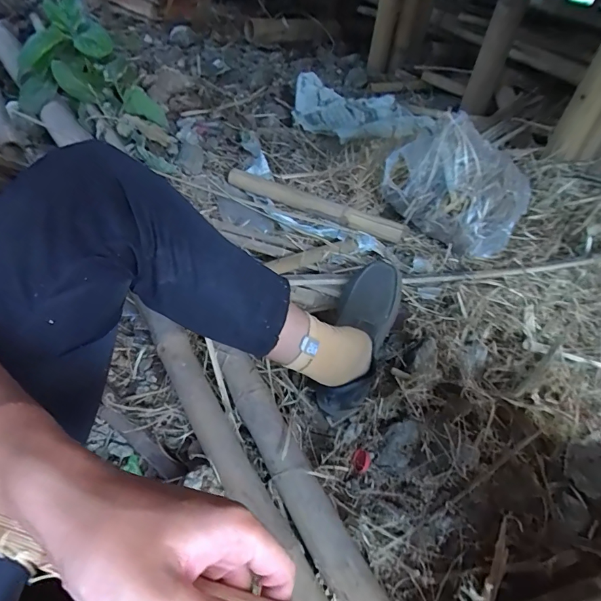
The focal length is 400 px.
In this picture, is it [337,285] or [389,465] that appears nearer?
[389,465]

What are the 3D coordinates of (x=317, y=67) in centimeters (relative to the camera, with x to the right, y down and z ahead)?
(7.4, -99.2, 169.7)

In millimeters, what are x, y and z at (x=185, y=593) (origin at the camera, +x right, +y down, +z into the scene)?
(-50, 128, 174)

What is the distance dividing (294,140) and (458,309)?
76.5 cm

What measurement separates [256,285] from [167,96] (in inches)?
42.30

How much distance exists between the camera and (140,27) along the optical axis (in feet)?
5.544

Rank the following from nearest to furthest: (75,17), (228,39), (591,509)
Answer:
(591,509), (75,17), (228,39)

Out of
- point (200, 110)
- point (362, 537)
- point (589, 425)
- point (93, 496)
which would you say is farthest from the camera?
point (200, 110)

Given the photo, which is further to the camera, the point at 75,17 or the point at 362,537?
the point at 75,17

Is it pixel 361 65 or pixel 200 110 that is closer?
pixel 200 110

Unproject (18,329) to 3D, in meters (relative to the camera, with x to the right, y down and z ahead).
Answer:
(-0.230, 0.023, 0.324)

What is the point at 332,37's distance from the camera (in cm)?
192.0

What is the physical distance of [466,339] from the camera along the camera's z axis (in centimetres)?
76.3

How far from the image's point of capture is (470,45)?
169.3 centimetres

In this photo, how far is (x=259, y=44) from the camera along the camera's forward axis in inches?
67.40

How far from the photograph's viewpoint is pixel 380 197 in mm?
950

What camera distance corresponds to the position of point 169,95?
129.8 cm

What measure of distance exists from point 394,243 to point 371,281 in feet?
0.728

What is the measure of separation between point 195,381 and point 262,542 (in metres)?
0.387

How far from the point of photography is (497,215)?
795mm

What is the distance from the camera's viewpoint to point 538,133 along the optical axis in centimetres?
126.0

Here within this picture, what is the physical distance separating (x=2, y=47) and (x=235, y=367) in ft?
4.290

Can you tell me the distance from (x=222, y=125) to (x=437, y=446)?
1.060 meters
